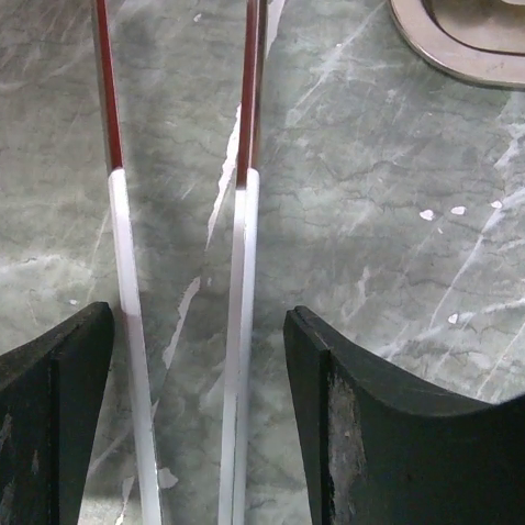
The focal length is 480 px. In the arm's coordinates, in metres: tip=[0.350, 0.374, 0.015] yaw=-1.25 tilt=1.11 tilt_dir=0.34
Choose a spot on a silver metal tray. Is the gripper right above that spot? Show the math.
Silver metal tray: at (503, 44)
Going straight down, the gripper lands at: (199, 321)
Offset right in the picture: about 0.110 m
Offset up in the picture: about 0.100 m
Picture right, in the arm's axes = (cos(yaw), sin(yaw)) = (cos(-1.25), sin(-1.25)) = (0.315, -0.949)
Picture up, in the arm's axes = (-sin(yaw), cos(yaw)) = (0.949, 0.315)
Move = offset right * picture right + offset up * picture up = 0.110 * (0.315, -0.949) + 0.100 * (0.949, 0.315) = (0.130, -0.073) m
New position = tip + move = (0.350, 0.374) + (0.130, -0.073) = (0.480, 0.301) m
Distance to move = sqrt(0.130^2 + (-0.073)^2) = 0.149 m
Lined up (within 0.02 m)? 0.149 >= 0.02, so no
